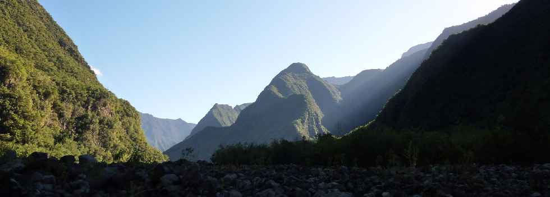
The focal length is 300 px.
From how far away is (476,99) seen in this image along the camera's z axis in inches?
2382

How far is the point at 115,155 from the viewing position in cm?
1278

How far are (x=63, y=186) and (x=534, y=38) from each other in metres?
79.7

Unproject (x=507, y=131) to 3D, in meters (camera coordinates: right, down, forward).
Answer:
(11.39, 1.63, 14.77)

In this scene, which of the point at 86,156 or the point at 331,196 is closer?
the point at 331,196

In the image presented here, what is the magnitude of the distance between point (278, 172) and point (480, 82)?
6945 centimetres

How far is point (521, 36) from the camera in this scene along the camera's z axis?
64438 mm

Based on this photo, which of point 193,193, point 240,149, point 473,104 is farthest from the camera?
point 473,104

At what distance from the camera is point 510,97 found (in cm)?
5125

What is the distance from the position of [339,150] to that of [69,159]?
54.4 feet

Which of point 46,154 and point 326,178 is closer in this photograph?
point 46,154

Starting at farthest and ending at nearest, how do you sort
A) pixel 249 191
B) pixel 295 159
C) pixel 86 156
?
1. pixel 295 159
2. pixel 86 156
3. pixel 249 191

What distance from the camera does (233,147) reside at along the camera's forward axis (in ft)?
119

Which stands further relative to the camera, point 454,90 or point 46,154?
point 454,90

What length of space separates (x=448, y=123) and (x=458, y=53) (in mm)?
29061

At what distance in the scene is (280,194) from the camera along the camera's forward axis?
521cm

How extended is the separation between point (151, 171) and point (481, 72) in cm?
7744

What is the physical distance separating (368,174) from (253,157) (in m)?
20.6

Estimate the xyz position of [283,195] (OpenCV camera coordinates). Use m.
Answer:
(0.14, 1.66, 5.16)

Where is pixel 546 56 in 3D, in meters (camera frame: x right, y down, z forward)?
(49.24, -7.52, 54.50)

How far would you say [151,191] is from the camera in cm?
484

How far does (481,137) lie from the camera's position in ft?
55.5

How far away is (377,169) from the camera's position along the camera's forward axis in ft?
33.7
